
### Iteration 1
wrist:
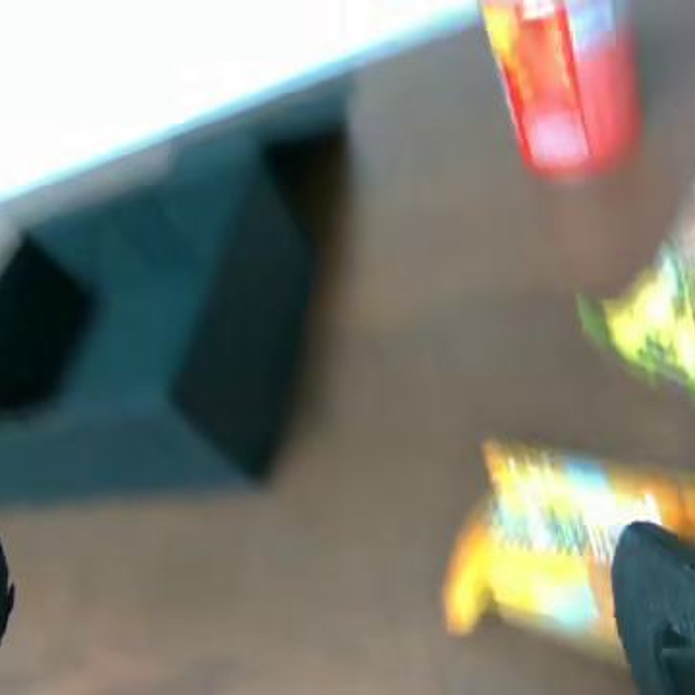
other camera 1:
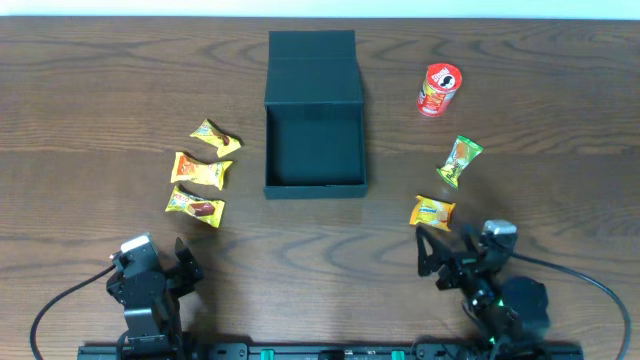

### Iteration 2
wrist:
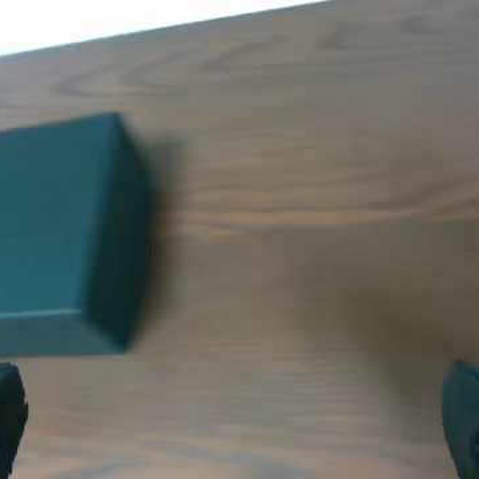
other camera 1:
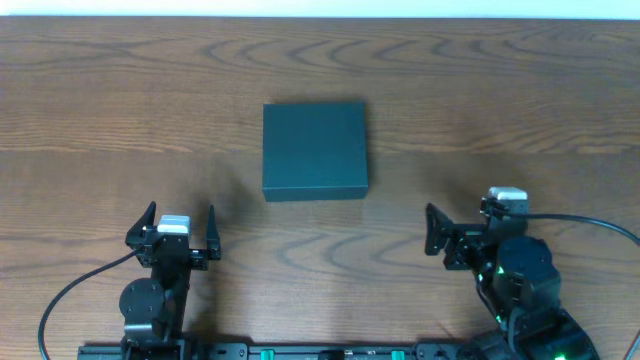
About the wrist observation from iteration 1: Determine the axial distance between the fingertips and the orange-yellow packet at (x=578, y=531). 8.5cm in the pointing direction.
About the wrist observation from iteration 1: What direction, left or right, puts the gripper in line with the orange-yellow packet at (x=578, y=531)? Right.
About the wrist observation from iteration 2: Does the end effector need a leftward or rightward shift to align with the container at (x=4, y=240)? Left for the container at (x=4, y=240).
